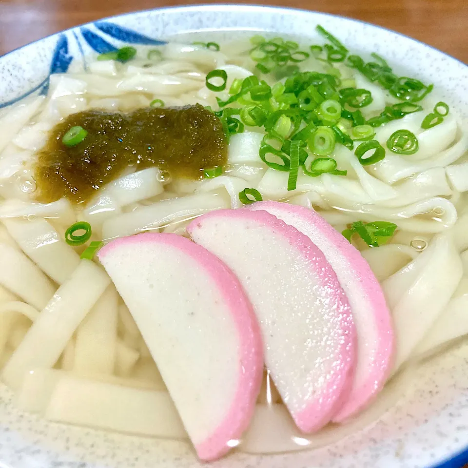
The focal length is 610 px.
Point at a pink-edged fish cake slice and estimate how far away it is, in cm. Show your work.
Pixel: (192, 332)
Edges: (147, 233), (241, 436)
Size in the image = √((241 − 147)² + (436 − 233)²) = 224 px
Real size ≈ 5.2 cm
Depth = focal length × real size / size in the image = 610 × 5.2 / 224 = 14.2 cm
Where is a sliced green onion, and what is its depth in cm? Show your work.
Pixel: (371, 232)
Edges: (341, 233), (394, 231)
Size in the image = √((394 − 341)² + (233 − 231)²) = 53 px
Real size ≈ 1.5 cm
Depth = focal length × real size / size in the image = 610 × 1.5 / 53 = 17.3 cm
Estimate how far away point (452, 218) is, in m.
0.173
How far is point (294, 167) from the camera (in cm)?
17.5
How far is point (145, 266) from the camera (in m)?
0.152
